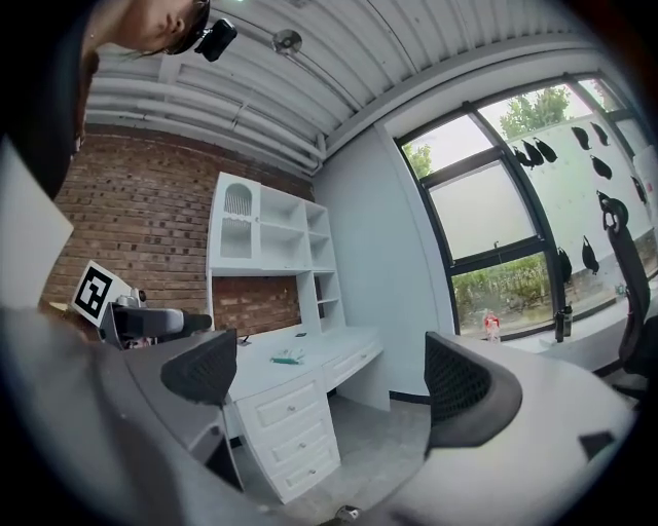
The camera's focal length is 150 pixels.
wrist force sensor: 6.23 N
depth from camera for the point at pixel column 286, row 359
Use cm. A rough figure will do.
64 cm
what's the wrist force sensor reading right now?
the wrist force sensor reads 6.23 N.
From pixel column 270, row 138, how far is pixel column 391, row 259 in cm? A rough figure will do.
164 cm
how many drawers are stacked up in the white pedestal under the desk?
there are three drawers stacked in it.
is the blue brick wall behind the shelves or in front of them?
it's behind them, but the bricks are reddish brown, not blue.
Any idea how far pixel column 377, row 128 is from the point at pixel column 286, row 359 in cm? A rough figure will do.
210 cm
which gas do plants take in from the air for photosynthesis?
plants take in carbon dioxide.
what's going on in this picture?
it's a fisheye view of a room with a white desk and shelving unit, a brick wall, big windows and part of a person at the top left.
